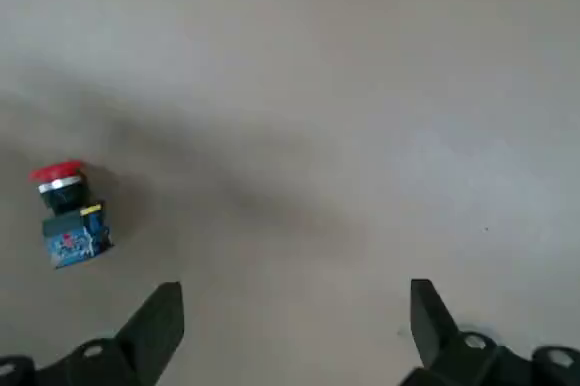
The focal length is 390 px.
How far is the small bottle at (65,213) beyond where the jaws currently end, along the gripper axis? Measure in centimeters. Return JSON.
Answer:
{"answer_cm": 14}
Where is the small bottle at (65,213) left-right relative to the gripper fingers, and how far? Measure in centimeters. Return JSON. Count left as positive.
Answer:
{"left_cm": 19}
